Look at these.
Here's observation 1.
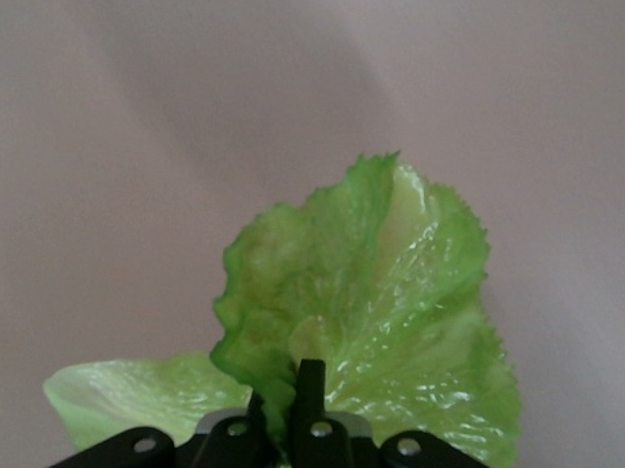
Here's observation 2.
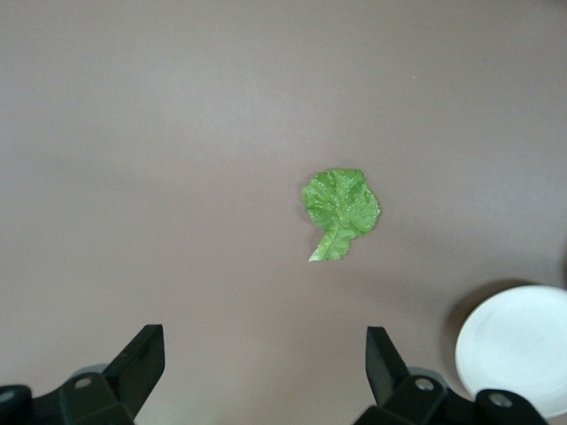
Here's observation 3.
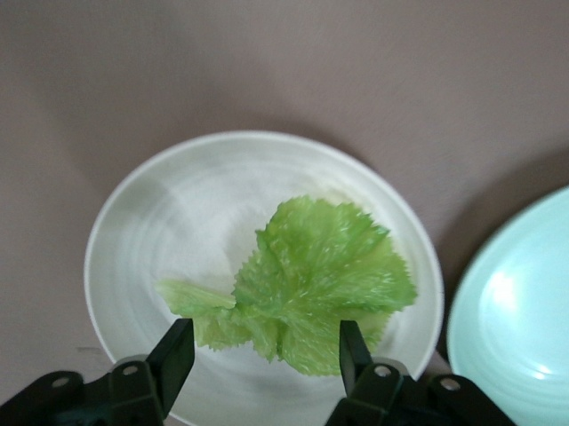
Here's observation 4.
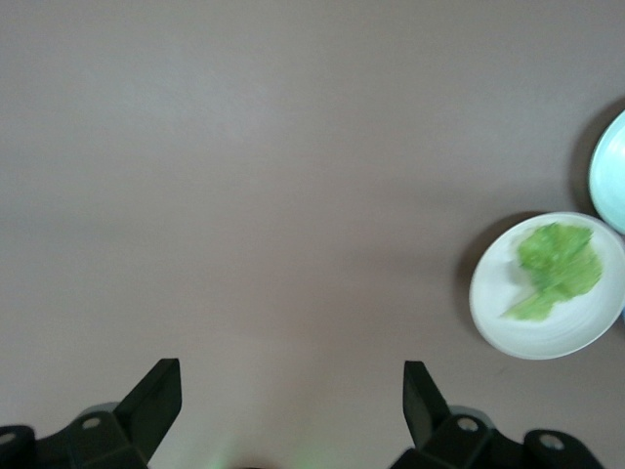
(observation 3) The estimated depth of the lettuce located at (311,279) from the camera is nineteen centimetres.
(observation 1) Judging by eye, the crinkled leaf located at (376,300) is eighteen centimetres from the camera.
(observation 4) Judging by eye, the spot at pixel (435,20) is forty-nine centimetres from the camera.
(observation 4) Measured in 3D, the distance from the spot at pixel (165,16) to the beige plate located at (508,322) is sixty-five centimetres.
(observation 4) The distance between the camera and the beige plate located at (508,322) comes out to fifty-eight centimetres.
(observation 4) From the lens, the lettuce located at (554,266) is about fifty-five centimetres away.
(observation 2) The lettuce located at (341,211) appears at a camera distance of fifty-seven centimetres.
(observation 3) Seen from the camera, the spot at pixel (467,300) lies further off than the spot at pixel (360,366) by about ten centimetres.
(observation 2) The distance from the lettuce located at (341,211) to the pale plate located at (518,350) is thirty-seven centimetres.
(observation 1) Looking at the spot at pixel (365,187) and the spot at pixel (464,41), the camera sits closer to the spot at pixel (365,187).
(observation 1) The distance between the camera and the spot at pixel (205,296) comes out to thirty-five centimetres.
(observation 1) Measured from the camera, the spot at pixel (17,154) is thirty-five centimetres away.
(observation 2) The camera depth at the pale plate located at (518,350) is fifty-six centimetres.
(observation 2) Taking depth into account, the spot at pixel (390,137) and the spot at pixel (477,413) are fifty-one centimetres apart.
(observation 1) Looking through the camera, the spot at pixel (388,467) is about eleven centimetres away.
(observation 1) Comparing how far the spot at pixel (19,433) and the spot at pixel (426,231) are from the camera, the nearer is the spot at pixel (426,231).
